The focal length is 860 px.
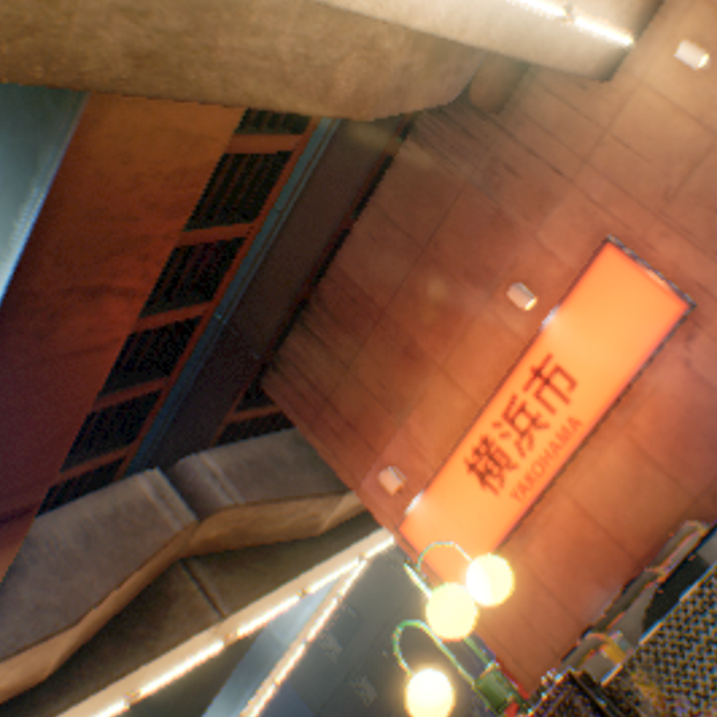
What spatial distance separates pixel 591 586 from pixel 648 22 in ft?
29.4

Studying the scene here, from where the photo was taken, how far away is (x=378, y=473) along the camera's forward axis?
16.7m

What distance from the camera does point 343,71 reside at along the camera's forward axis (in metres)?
9.14

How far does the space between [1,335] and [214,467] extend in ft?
31.0

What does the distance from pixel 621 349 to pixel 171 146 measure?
749cm

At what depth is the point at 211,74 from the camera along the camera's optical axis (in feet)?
25.8

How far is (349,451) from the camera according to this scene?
1706 centimetres

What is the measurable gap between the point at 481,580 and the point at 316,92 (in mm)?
5720

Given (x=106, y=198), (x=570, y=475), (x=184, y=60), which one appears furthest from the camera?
(x=570, y=475)

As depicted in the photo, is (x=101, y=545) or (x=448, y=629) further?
(x=101, y=545)

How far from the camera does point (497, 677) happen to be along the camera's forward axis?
5.32m

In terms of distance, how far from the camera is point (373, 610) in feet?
164

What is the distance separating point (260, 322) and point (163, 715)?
14687 millimetres

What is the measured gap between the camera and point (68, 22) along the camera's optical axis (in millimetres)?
6480

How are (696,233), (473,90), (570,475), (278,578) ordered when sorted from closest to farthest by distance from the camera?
(696,233) < (473,90) < (570,475) < (278,578)

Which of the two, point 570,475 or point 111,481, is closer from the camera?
point 570,475

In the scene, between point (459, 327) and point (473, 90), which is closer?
point (473, 90)

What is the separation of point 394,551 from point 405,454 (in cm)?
3438

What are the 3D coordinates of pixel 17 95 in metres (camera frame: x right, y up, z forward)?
(-3.51, 2.77, 8.94)

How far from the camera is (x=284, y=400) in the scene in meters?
17.8

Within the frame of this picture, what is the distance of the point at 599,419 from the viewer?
13622 millimetres

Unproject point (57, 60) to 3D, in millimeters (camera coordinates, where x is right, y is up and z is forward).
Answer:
(-2343, 2360, 6683)

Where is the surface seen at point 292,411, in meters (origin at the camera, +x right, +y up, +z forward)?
(-1.24, -0.92, 17.78)
